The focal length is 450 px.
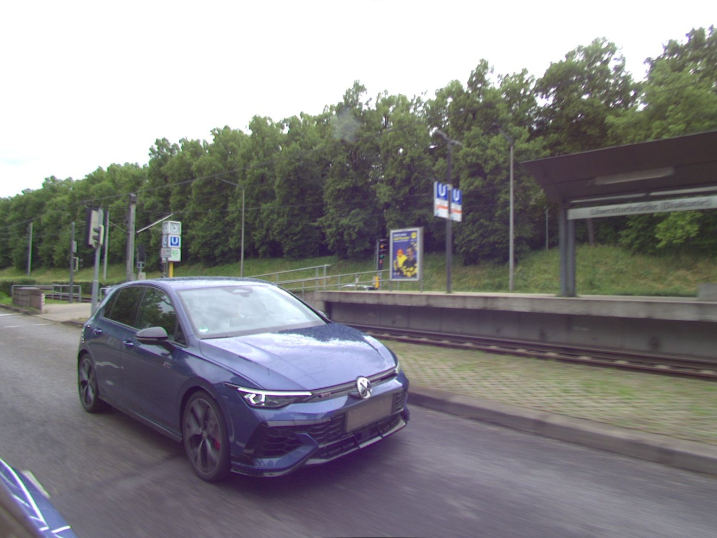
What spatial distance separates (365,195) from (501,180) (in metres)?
14.8

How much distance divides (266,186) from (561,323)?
44.2m

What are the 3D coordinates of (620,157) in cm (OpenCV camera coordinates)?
(594, -245, 985)

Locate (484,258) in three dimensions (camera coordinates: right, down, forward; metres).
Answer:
(10.29, -0.87, 36.03)

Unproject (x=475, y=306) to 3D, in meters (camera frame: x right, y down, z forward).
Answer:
(3.00, 0.93, 11.34)

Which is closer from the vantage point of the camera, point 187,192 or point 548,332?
point 548,332

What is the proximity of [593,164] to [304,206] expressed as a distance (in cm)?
3936

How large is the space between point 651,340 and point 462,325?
458cm

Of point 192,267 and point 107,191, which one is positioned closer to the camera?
point 192,267

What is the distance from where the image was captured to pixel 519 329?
11.2 m

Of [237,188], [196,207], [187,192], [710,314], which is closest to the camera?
[710,314]

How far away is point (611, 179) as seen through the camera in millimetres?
10091

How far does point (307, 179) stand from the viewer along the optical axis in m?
46.4

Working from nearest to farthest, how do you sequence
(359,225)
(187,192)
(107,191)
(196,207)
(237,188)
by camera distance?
1. (359,225)
2. (237,188)
3. (196,207)
4. (187,192)
5. (107,191)

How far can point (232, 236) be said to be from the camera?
5454 cm

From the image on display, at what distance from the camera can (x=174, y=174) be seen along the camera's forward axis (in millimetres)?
60877

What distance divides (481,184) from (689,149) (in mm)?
23658

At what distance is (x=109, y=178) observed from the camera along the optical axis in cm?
7490

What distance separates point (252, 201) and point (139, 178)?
92.4ft

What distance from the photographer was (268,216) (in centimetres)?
4898

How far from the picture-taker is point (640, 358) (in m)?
8.16

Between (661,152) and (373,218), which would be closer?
(661,152)

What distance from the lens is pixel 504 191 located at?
31746 millimetres
